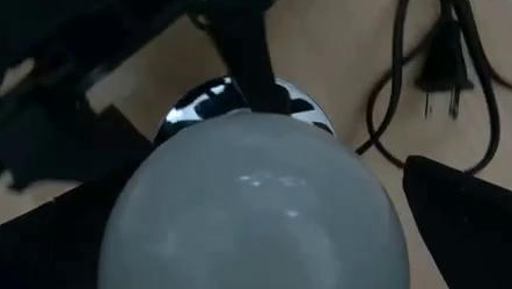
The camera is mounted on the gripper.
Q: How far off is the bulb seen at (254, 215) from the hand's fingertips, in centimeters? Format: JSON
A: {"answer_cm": 4.3}
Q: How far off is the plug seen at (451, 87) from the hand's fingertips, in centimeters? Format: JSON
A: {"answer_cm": 13.8}
